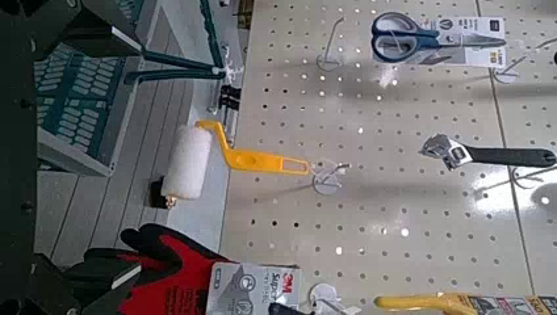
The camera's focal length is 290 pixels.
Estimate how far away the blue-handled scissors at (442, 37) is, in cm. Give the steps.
Real size: about 15.6 cm
Endpoints: (373, 37), (491, 37)
Size in pixels = 491 - 373 = 118 px
Depth = focal length * real size / size in pixels = 290 * 15.6 / 118 = 38.3 cm
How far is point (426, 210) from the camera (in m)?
0.38
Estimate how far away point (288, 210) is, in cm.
38.3
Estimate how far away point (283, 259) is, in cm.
36.2
